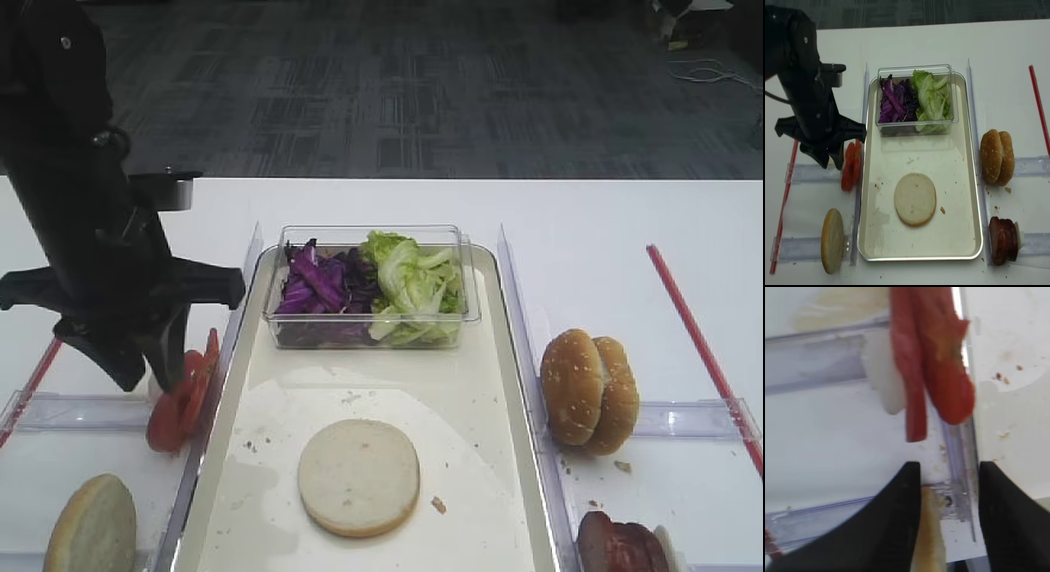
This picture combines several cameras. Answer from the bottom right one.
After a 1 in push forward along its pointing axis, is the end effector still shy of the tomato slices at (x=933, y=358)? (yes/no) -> yes
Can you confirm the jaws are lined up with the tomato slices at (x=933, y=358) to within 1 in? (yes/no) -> no
